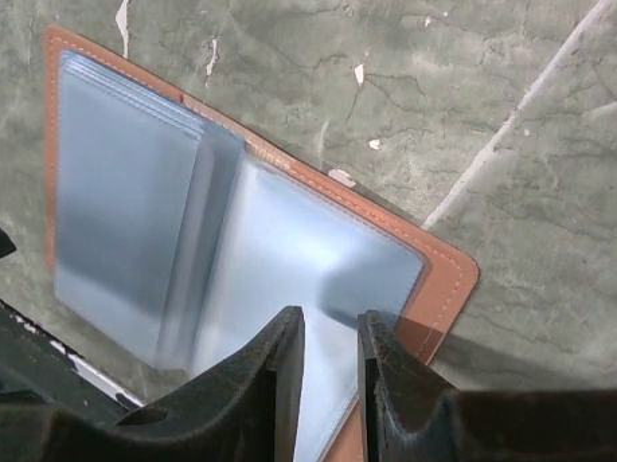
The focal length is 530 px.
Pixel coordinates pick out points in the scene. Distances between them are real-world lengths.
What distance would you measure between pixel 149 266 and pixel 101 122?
5.0 centimetres

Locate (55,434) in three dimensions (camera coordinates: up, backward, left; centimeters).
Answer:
(-1.3, -3.4, 1.6)

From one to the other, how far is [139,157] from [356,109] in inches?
3.06

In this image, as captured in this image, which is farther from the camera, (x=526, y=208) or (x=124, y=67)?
(x=124, y=67)

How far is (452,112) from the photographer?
12.2cm

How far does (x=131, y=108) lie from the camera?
6.80 inches

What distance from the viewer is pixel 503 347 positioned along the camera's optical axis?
0.13 metres

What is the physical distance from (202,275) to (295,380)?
6.6 cm

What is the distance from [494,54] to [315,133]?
0.05 meters

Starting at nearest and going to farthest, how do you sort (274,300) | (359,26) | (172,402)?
1. (172,402)
2. (359,26)
3. (274,300)

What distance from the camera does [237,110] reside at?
15.8 centimetres

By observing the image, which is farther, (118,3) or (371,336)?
(118,3)

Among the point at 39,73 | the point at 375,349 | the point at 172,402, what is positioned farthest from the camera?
the point at 39,73

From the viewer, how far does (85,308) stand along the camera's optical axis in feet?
0.72

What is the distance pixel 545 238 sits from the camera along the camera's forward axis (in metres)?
0.12

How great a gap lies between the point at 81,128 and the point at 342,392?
0.13 m

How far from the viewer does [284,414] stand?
0.11 m

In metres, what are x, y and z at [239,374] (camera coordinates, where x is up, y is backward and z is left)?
(-0.026, -0.096, 0.012)

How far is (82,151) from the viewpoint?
19.1cm

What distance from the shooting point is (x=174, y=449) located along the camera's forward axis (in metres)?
0.04

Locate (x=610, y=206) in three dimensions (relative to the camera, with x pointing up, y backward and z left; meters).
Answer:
(0.005, -0.109, -0.065)

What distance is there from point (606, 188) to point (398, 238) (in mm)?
52

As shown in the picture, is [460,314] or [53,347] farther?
[53,347]
